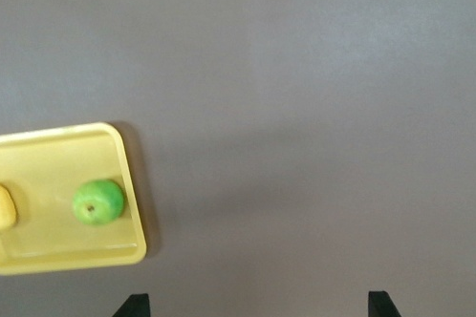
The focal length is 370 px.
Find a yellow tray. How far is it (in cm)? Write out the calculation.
Location: (43, 165)
Edges: (50, 129), (63, 270)
Size in pixels = √((63 − 50)² + (270 − 129)²) = 142 px
Actual size ≈ 27.1 cm
Depth = focal length × actual size ÷ size in pixels = 370 × 27.1 ÷ 142 = 70.6 cm
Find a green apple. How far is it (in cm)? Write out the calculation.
Location: (97, 203)
Edges: (98, 179), (98, 224)
Size in pixels = 224 − 179 = 45 px
Actual size ≈ 7.8 cm
Depth = focal length × actual size ÷ size in pixels = 370 × 7.8 ÷ 45 = 64.1 cm
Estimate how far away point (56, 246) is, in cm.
72.4
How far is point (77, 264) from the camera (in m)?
0.700
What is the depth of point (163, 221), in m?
0.695
